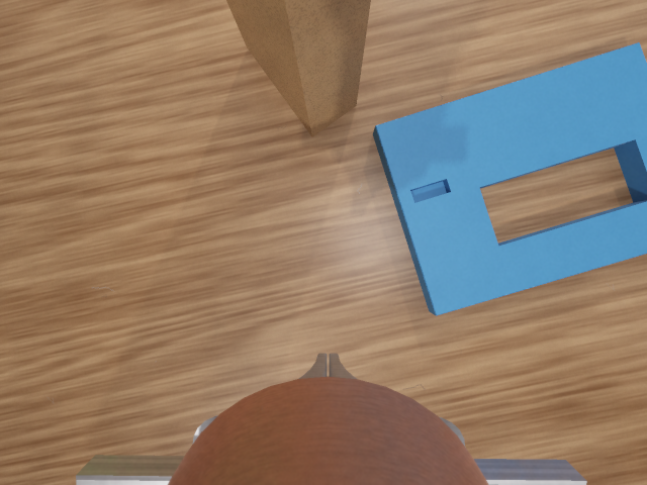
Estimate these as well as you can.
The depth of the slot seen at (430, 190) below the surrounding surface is 0.3 inches.
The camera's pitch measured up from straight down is 3 degrees.
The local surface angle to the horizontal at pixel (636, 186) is 90 degrees.
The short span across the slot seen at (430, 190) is 0.3 inches.
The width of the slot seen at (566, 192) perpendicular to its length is 1.4 inches.
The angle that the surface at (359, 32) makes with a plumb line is 0 degrees.
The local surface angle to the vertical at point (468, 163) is 90 degrees.
